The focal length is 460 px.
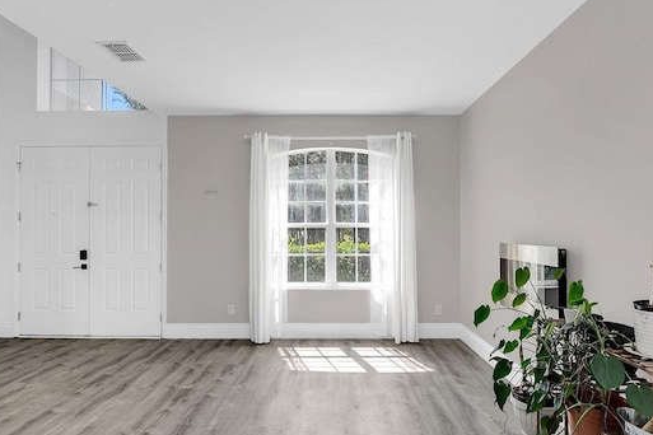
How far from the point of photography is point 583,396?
2.09m

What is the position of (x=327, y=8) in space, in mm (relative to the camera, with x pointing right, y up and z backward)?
(8, 1293, -2862)

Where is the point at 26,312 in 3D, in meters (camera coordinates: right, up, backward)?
(-3.70, -1.17, -5.66)

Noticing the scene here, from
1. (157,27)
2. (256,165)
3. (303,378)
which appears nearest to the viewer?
(157,27)

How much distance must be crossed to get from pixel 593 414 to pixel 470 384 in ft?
6.42

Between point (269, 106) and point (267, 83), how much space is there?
0.83 metres

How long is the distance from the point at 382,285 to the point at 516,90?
2.63 m

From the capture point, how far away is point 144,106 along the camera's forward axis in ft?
17.4

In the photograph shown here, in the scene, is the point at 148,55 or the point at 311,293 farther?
the point at 311,293

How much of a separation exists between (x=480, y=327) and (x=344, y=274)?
171cm

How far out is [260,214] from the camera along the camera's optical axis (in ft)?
17.6

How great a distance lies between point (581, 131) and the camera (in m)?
2.86

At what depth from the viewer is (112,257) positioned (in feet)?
18.4

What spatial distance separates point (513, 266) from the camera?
3.76 m

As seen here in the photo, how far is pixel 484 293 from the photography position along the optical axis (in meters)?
4.66

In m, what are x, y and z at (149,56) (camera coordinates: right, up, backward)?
(-1.41, 1.28, -3.68)

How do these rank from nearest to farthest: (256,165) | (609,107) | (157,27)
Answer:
(609,107), (157,27), (256,165)

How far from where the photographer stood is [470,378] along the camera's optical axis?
159 inches

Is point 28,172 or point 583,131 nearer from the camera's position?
point 583,131

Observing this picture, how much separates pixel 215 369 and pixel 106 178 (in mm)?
2856

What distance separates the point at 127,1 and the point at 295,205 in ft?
10.5

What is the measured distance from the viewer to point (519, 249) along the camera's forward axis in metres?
3.60

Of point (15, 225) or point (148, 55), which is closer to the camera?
point (148, 55)
